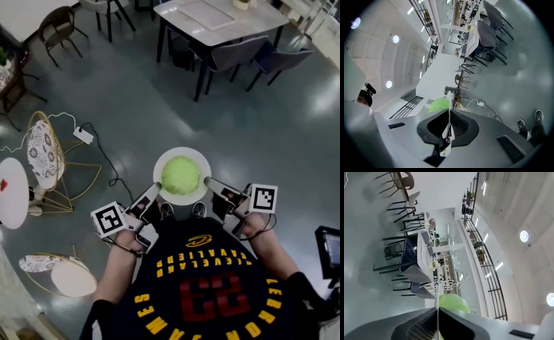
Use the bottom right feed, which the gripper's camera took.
is the spot at pixel <405, 219> behind the spot at pixel <498, 285> depth-wise
A: Yes
B: No
=> B
Of the spot at pixel <497, 227> and the spot at pixel <483, 303>, which one is farther from the camera?
A: the spot at pixel <497, 227>
B: the spot at pixel <483, 303>
=> A
Which lies at a shorter distance from the camera: the spot at pixel <432, 251> or the spot at pixel <468, 250>?
A: the spot at pixel <432, 251>
B: the spot at pixel <468, 250>
=> A
